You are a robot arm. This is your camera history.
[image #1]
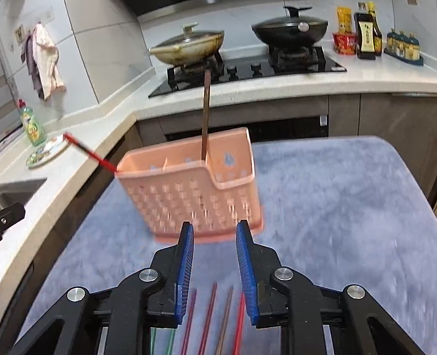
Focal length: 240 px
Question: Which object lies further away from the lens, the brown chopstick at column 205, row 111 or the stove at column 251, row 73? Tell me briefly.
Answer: The stove sits farther back.

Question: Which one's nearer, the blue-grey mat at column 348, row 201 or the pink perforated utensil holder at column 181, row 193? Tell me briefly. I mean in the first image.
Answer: The closer one is the pink perforated utensil holder.

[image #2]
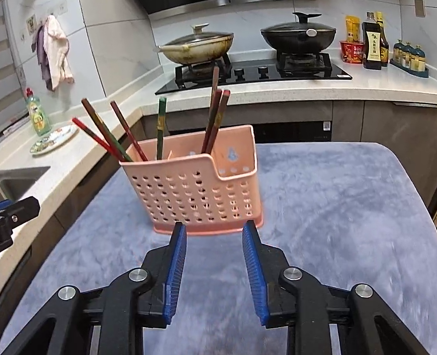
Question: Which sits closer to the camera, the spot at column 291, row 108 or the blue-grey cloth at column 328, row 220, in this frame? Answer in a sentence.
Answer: The blue-grey cloth at column 328, row 220 is closer to the camera.

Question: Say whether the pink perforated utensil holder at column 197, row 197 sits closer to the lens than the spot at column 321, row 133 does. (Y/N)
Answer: Y.

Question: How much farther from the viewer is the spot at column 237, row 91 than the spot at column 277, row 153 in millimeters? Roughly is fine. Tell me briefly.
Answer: Close to 225 millimetres.

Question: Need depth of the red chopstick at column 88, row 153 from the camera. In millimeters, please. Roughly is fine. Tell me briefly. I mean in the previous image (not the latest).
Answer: 276 millimetres from the camera.

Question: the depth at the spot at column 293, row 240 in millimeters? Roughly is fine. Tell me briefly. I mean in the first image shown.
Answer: Its depth is about 326 millimetres.

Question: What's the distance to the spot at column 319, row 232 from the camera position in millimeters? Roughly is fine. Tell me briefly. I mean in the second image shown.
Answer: It's roughly 326 millimetres from the lens.

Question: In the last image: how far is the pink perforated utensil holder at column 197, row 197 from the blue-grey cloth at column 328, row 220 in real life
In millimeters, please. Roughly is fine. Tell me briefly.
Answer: About 203 millimetres.

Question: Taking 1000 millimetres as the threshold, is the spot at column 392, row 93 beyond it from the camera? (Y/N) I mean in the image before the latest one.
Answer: N.

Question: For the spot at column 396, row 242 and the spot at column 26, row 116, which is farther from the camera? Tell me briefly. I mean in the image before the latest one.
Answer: The spot at column 26, row 116 is farther.

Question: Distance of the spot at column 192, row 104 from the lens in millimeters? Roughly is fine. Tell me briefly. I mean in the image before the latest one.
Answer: About 757 millimetres from the camera.

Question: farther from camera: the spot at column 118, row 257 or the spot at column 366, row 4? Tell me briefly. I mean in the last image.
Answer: The spot at column 366, row 4 lies farther out.

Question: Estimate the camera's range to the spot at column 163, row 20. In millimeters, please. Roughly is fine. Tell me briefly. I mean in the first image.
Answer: 1067 millimetres from the camera.

